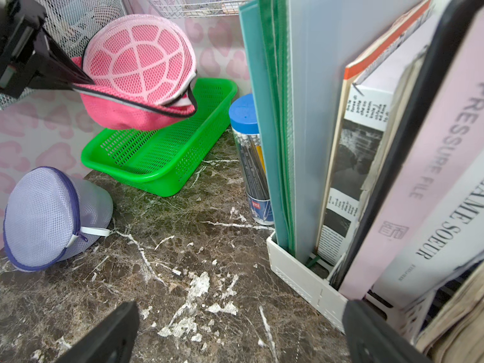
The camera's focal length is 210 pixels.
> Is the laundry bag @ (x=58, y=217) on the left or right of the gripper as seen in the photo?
left
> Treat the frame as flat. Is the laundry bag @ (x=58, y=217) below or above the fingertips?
above
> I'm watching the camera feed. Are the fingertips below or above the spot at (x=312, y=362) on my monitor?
above
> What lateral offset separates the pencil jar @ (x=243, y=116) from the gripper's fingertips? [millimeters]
5 right
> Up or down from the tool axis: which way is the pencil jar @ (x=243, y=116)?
up
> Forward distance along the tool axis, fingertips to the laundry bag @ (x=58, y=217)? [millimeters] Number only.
250
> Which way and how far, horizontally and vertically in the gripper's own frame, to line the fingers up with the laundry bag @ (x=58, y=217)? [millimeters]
315 left, 115 down
